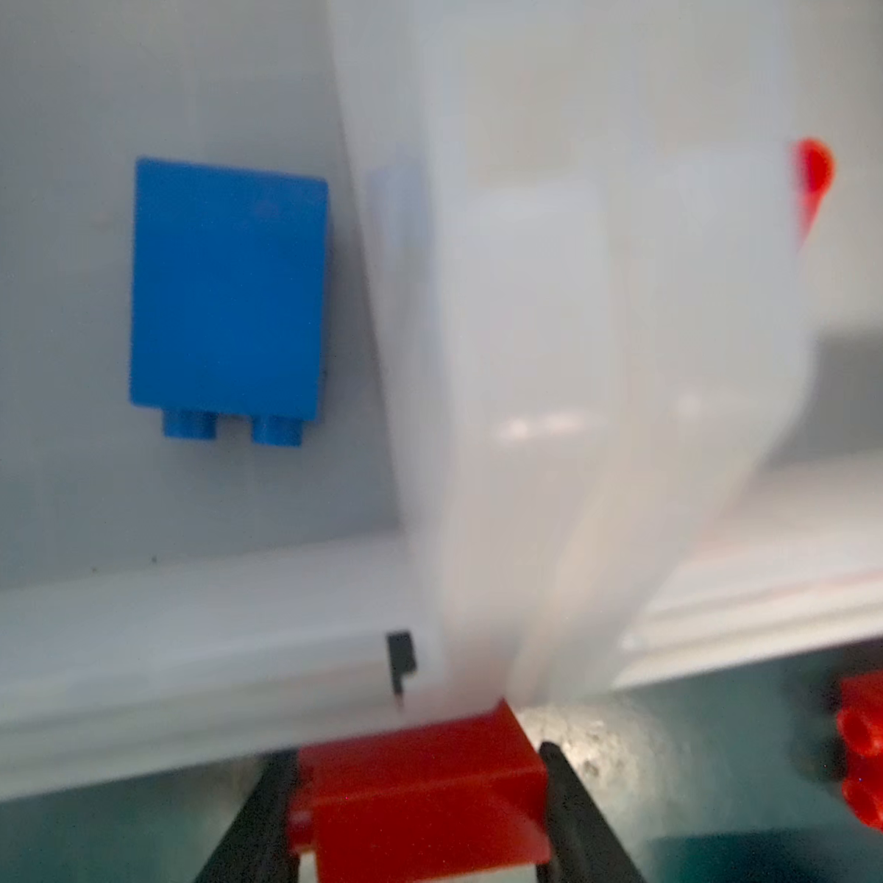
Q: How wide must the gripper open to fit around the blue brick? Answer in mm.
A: 32 millimeters
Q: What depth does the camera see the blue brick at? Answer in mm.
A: 85 millimeters
